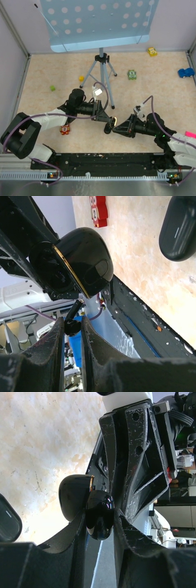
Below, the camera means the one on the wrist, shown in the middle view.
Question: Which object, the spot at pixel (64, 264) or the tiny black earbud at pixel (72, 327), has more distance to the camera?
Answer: The tiny black earbud at pixel (72, 327).

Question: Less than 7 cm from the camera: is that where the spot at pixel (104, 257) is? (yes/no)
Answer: No.

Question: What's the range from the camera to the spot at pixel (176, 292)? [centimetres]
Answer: 21.6 cm.

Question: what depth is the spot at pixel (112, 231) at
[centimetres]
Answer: 34.8 cm.

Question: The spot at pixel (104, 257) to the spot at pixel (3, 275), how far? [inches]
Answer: 27.4 in.

